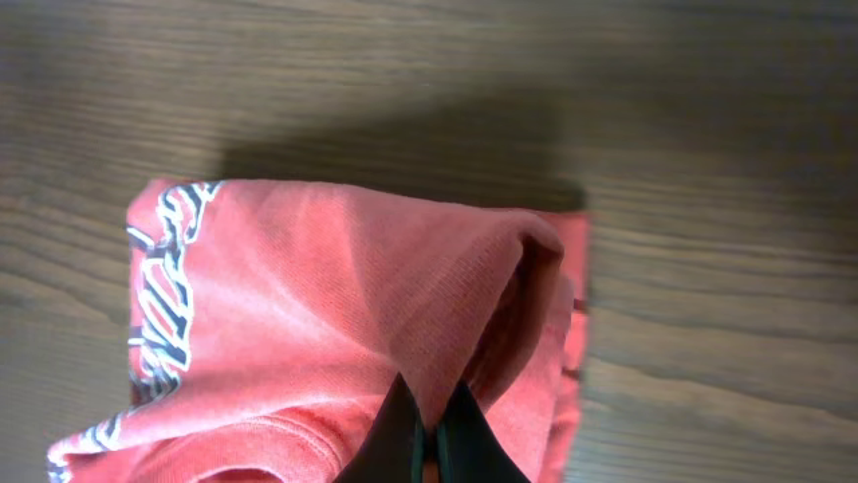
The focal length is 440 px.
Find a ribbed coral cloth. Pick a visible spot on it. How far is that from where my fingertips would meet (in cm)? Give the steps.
Where the fingertips would meet: at (424, 399), depth ≈ 9.5 cm
Ribbed coral cloth: at (255, 333), depth ≈ 14.3 cm
Ahead = object depth - fingertip depth = 14.3 - 9.5 = 4.8 cm
Right of the fingertips ≈ -5.6 cm
Down from the fingertips ≈ -0.4 cm
Total distance = √(ahead² + right² + down²) = √(4.8² + (-5.6)² + (-0.4)²) = 7.4 cm
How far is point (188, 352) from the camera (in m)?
0.165
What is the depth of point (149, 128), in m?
0.260
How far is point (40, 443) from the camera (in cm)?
27.1
